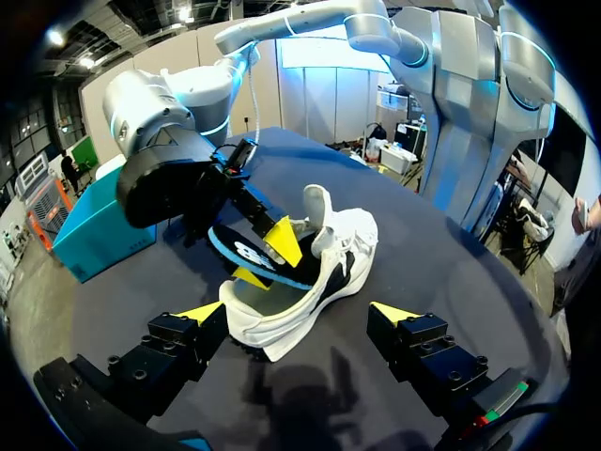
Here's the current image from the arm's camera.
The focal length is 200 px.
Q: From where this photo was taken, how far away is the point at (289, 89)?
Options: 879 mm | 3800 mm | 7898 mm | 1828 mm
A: 1828 mm
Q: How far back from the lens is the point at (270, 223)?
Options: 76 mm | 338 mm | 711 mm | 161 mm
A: 161 mm
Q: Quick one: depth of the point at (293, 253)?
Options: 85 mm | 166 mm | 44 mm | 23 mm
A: 166 mm
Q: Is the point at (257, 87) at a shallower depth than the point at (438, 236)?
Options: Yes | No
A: No
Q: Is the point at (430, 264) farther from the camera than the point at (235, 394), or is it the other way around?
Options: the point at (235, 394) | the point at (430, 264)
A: the point at (430, 264)
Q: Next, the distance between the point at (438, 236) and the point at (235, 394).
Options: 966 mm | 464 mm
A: 464 mm
